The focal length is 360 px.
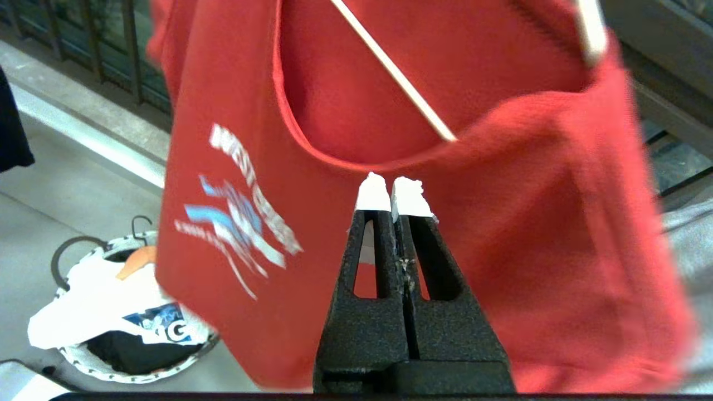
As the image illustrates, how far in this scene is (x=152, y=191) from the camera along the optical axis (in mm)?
1348

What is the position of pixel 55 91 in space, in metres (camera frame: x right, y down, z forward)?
(-0.973, -0.356, 1.131)

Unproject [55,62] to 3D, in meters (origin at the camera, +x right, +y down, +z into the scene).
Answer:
(-0.990, -0.457, 1.153)

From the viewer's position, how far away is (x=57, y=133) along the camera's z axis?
51.08 inches

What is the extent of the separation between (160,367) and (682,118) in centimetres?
114.5

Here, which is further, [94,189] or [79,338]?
[94,189]

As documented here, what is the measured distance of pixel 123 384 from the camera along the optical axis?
0.818 m

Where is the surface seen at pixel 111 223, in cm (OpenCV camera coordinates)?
(-87.5, 7.1, 125.2)

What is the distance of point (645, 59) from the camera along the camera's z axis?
1.979 feet

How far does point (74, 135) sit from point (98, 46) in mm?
389

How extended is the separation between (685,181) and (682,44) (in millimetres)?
341

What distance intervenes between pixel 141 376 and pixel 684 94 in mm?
1201

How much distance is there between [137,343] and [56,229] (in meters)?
0.664

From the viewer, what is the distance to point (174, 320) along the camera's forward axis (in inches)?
32.84

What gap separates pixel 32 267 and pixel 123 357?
1.900 feet

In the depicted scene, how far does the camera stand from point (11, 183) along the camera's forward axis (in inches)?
47.24

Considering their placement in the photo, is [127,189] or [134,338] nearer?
[134,338]

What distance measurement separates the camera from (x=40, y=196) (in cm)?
121.3

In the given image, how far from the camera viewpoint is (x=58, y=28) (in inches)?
42.97

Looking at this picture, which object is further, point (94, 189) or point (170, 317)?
point (94, 189)

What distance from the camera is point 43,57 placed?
3.776 ft
